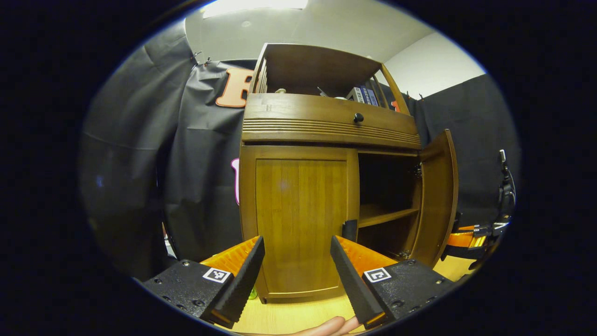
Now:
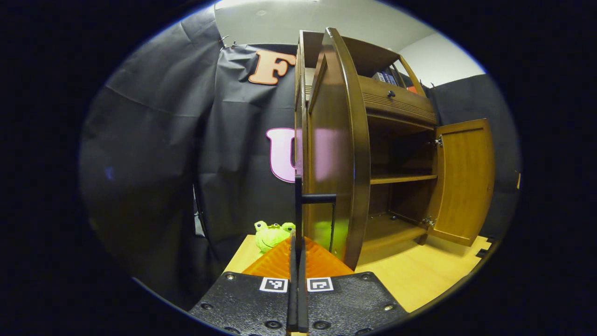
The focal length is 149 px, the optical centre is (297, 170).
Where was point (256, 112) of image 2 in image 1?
[220, 139]
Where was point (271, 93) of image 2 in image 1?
[238, 117]
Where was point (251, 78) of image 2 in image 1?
[218, 101]
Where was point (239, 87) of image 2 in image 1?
[205, 112]
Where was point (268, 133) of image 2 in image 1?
[233, 163]
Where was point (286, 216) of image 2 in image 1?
hidden
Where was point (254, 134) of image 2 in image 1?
[219, 164]
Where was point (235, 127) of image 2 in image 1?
[197, 156]
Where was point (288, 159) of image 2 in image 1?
hidden
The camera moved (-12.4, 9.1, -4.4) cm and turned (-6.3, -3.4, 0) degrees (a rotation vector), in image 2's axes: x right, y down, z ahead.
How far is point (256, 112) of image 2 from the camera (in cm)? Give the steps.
Match in image 1: (220, 139)
Lens distortion: too large to triangulate
Estimated depth ~ 66.3 cm
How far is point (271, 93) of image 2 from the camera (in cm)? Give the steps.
Match in image 1: (238, 117)
Lens distortion: too large to triangulate
Estimated depth ~ 69.0 cm
